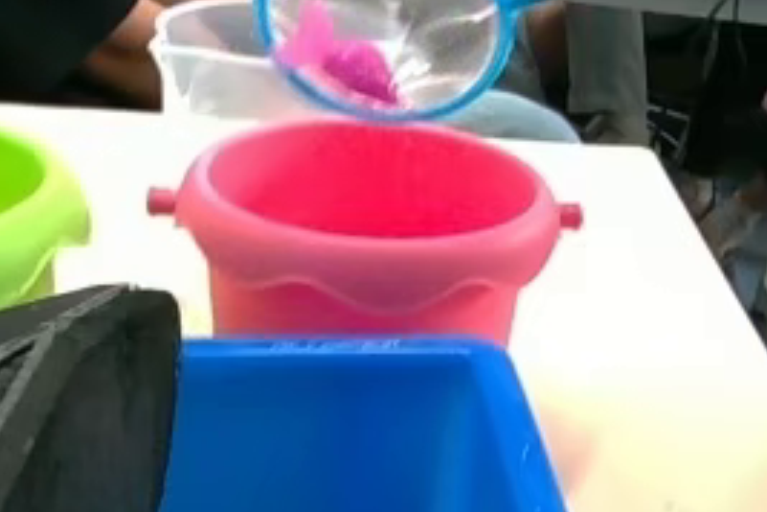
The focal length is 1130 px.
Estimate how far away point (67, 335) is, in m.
0.08
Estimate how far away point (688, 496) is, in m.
0.40
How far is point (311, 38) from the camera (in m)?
0.38
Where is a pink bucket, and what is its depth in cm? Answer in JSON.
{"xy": [351, 205], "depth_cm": 38.4}
